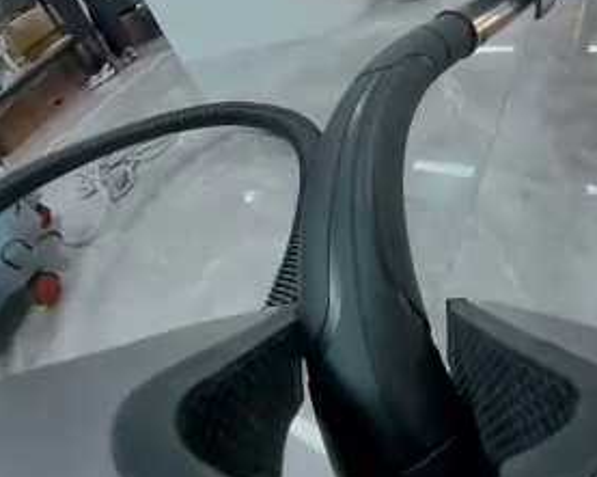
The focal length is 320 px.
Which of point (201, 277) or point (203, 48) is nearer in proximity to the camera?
point (201, 277)

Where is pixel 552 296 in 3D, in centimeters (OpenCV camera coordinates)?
(16.4, 4.9, 18.2)

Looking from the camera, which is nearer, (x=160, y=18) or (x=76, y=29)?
(x=160, y=18)

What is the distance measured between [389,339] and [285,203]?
274mm

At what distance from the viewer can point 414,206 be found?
0.918ft

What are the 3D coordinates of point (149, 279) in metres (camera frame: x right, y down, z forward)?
(-0.174, 0.052, 0.393)

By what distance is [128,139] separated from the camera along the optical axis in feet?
1.559

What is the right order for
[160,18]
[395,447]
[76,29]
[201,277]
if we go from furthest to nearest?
[76,29] > [160,18] > [201,277] > [395,447]

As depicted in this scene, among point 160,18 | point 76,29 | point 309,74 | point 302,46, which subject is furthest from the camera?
point 76,29

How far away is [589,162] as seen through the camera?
20.7 centimetres

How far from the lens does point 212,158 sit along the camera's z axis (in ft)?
1.647

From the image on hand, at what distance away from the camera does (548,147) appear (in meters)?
0.236

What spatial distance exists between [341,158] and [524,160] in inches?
8.86

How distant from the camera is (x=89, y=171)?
0.716 meters

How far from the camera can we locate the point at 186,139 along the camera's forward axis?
23.45 inches

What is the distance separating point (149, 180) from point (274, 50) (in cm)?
44.4

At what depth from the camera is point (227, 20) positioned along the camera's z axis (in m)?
0.800

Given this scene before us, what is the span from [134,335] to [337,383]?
315mm

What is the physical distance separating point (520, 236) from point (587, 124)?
0.496 ft

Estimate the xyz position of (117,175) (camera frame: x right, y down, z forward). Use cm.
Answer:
(-34.6, -10.2, 60.2)

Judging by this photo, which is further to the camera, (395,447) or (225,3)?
(225,3)

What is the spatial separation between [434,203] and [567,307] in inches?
5.41

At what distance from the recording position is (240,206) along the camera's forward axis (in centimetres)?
39.7
